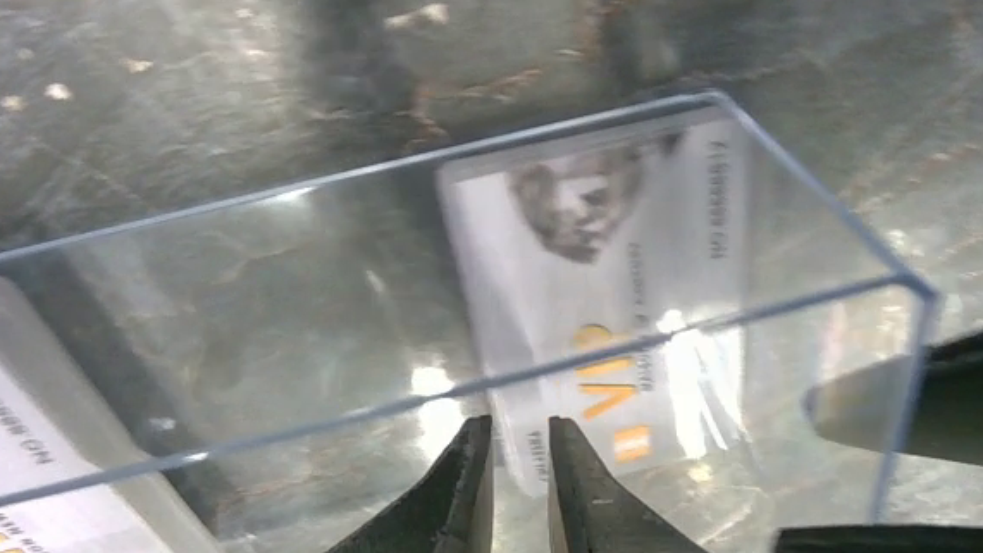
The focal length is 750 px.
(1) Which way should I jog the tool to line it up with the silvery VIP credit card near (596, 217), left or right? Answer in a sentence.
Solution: With respect to the fingers, the silvery VIP credit card near (596, 217) is located on the right.
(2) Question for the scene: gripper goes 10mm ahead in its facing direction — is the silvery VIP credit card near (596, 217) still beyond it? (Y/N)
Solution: Y
